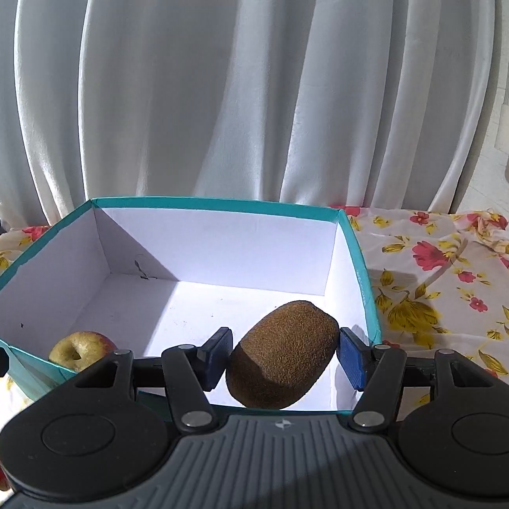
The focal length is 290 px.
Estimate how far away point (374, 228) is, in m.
0.48
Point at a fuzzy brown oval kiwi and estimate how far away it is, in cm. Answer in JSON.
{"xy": [282, 354], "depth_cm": 11.7}
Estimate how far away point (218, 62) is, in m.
0.35
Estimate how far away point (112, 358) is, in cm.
7.8
